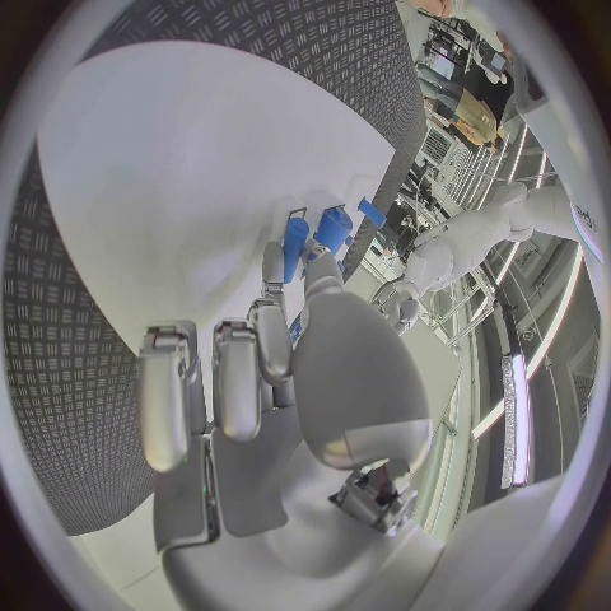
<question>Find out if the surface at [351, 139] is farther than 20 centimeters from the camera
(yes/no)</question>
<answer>no</answer>
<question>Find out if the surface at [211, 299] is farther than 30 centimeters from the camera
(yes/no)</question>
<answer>no</answer>
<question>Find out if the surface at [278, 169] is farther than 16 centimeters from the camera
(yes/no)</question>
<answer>no</answer>
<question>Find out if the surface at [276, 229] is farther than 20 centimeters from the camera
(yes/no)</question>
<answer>no</answer>
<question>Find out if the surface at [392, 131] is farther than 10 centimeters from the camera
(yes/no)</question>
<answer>yes</answer>
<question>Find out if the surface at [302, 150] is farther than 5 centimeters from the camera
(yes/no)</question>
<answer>yes</answer>
